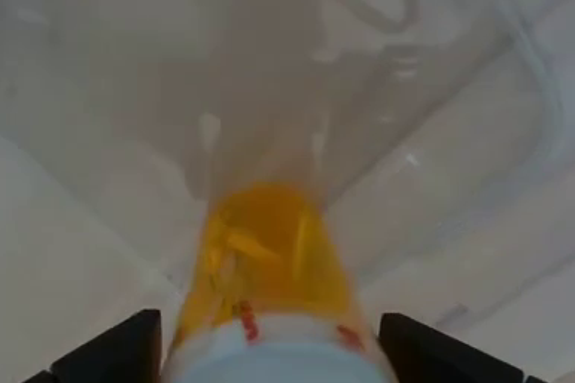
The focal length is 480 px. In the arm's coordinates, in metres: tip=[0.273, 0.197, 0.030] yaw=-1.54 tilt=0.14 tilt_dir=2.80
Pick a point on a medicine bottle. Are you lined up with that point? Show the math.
Medicine bottle: at (273, 356)
Going straight down, the gripper lands at: (280, 340)
Error right in the image ≈ -0.002 m
Error up in the image ≈ 0.018 m (as if seen from straight overhead; perspective puts the point's pixel below the landing spot)
Image right, in the arm's axes = (cos(yaw), sin(yaw)) = (cos(-1.54), sin(-1.54)) = (0.031, -1.000)
Image up, in the arm's axes = (-sin(yaw), cos(yaw)) = (1.000, 0.031)
Move = error right * image right + error up * image up = -0.002 * (0.031, -1.000) + 0.018 * (1.000, 0.031) = (0.018, 0.003) m
New position = tip + move = (0.273, 0.197) + (0.018, 0.003) = (0.291, 0.200) m
Length of the move = sqrt(0.018^2 + 0.003^2) = 0.018 m
Lined up (within 0.02 m)? 0.018 < 0.02, so yes
